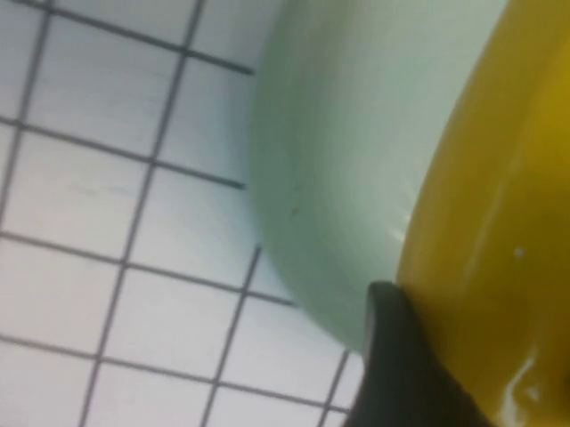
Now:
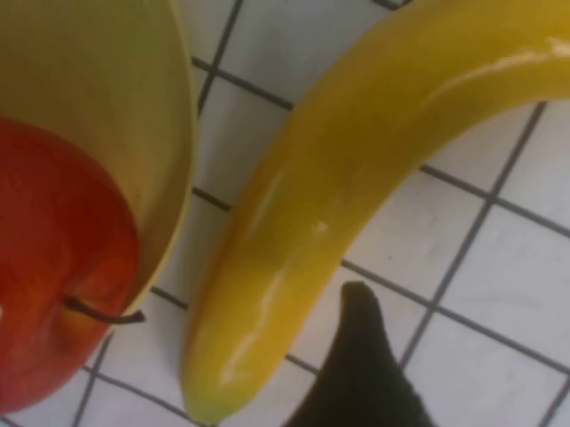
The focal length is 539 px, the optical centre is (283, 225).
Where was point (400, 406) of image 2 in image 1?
on the gripper
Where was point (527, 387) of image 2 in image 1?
out of view
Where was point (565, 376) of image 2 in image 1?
out of view
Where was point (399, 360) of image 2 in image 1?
on the gripper
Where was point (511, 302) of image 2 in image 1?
out of view
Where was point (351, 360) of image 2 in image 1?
on the gripper
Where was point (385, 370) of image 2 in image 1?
on the gripper
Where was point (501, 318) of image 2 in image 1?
out of view
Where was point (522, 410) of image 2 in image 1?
out of view
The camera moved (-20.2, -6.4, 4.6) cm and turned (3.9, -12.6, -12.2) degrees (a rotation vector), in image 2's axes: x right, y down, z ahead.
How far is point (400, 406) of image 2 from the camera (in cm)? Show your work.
Match in image 1: it moves with the camera, so can't triangulate
Estimated depth ≈ 7.2 cm
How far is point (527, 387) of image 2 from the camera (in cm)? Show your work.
Match in image 1: out of view, so can't triangulate
Estimated depth ≈ 18.4 cm
